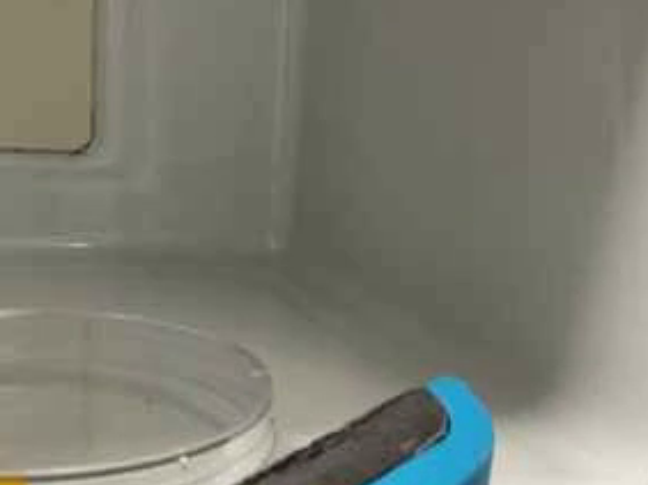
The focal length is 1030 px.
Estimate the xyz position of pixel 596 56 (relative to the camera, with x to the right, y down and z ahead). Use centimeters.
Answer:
(6.1, -4.2, 23.6)

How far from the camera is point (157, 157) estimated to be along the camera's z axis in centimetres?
38.6

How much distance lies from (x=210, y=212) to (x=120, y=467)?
0.246 meters

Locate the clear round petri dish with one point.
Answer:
[113,389]

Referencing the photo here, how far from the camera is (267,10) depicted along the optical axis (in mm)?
383

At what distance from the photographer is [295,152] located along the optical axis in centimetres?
39.6

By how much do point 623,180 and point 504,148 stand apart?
0.159 feet

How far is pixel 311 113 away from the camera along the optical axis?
0.384 meters

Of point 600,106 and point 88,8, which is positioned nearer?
point 600,106

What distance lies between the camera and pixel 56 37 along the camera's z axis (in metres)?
0.365

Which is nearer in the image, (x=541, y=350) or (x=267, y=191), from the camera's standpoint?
(x=541, y=350)

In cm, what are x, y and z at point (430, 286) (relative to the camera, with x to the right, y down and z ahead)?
(3.2, 1.3, 30.5)

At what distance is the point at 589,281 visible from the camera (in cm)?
23.7

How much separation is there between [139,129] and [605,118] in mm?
198

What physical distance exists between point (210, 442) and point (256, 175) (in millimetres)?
239

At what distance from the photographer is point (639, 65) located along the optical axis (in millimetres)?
223

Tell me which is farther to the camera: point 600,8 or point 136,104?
point 136,104

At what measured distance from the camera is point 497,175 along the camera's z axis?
274mm
